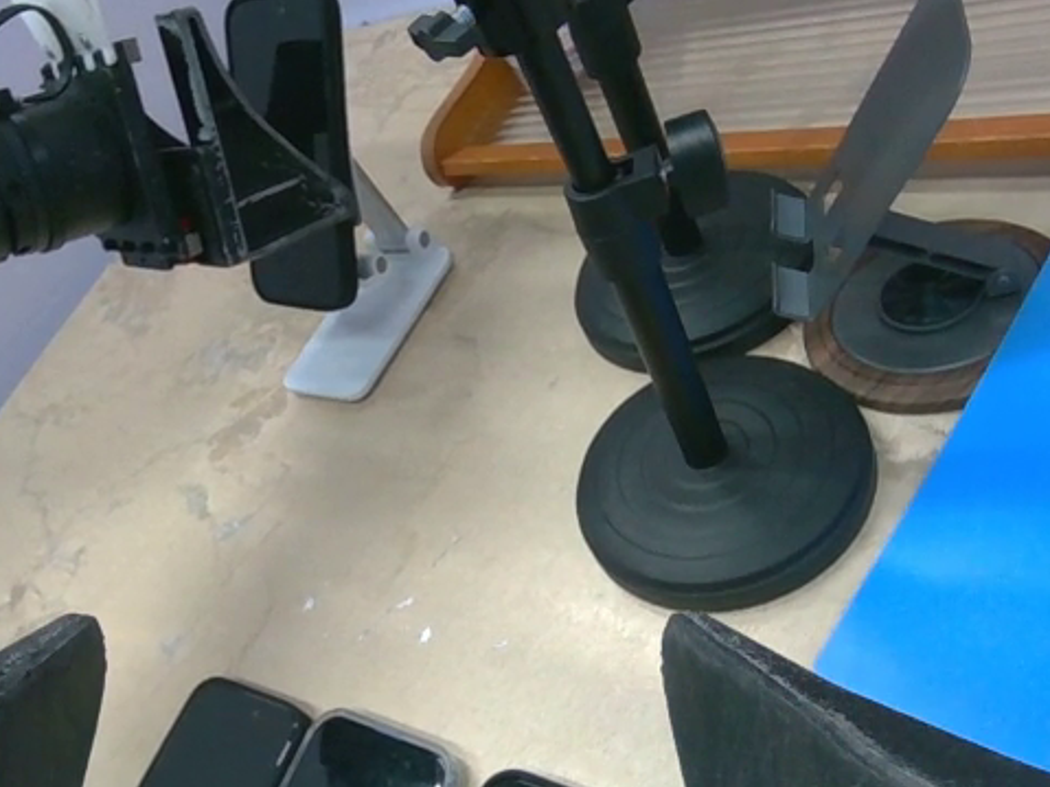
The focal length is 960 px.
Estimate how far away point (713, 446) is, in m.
0.349
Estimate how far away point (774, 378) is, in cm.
37.1
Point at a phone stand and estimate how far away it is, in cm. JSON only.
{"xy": [358, 338], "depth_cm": 53.4}
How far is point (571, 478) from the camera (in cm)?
41.5
